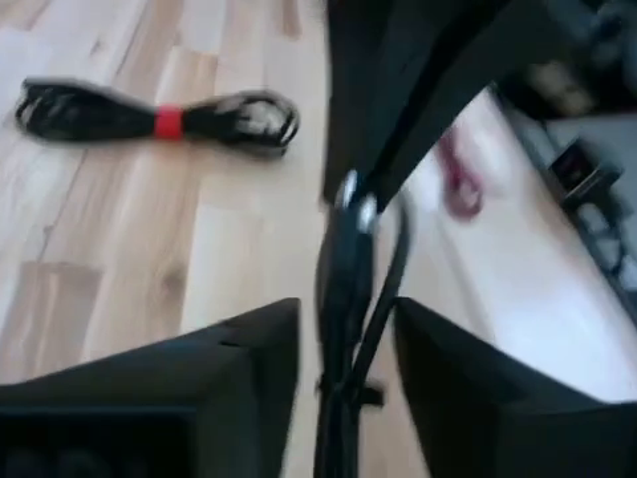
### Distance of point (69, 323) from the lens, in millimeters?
208 mm

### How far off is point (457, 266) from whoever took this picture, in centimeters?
31.9 cm

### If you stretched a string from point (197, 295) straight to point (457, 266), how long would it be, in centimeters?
18.8 cm

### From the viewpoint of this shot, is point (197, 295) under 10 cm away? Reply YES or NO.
NO

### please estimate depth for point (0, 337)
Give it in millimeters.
194 mm

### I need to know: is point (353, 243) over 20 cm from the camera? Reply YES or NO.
NO

